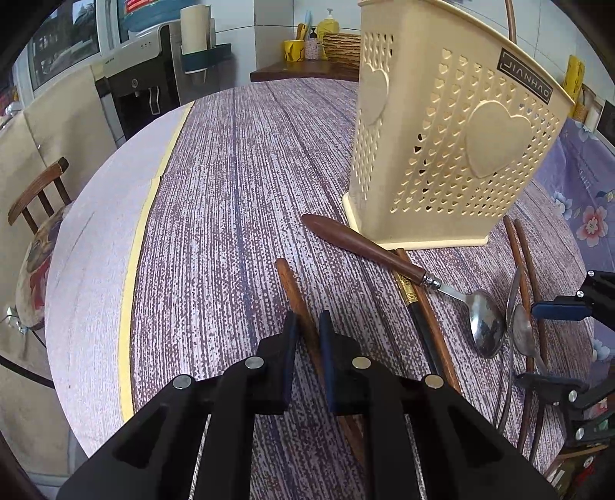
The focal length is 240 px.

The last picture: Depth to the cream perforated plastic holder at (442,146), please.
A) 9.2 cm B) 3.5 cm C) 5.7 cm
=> A
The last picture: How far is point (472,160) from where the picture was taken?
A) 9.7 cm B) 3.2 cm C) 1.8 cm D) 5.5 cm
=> A
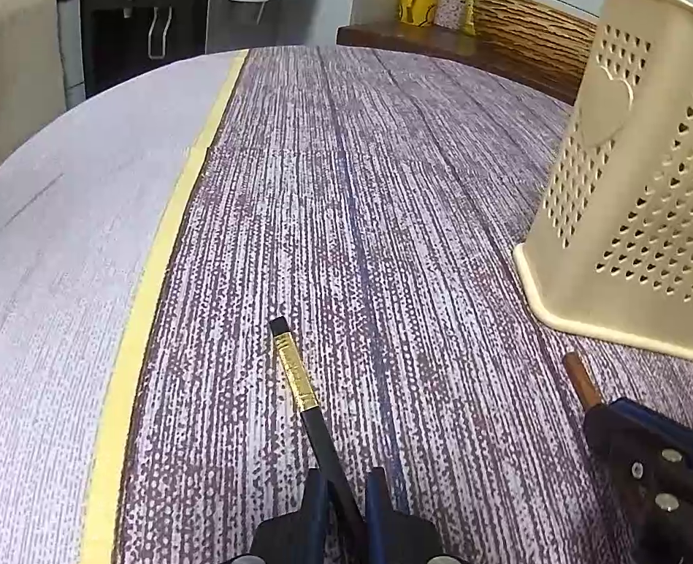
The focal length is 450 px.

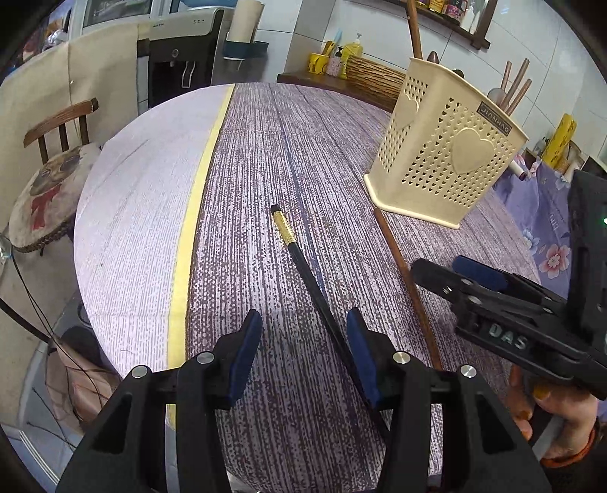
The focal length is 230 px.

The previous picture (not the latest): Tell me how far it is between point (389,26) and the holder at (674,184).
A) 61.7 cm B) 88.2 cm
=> B
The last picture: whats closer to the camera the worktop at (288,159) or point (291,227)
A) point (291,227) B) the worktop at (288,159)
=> A
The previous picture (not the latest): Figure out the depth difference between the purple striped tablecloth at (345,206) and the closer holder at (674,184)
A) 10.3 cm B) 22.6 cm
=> A
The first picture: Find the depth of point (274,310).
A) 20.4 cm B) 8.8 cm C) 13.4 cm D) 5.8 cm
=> C
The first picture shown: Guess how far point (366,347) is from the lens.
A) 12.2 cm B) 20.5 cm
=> A
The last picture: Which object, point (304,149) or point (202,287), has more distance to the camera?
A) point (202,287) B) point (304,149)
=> B
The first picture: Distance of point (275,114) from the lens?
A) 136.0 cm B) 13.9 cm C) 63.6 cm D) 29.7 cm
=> D
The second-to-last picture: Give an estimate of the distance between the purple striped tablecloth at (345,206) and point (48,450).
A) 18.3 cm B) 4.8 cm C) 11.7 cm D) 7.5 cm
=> A
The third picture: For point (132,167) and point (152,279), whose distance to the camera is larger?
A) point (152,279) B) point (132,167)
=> B
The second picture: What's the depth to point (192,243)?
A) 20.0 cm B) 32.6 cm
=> A
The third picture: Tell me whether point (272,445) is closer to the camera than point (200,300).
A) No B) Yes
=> B
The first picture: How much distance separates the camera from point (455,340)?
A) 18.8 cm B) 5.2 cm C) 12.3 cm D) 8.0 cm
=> C
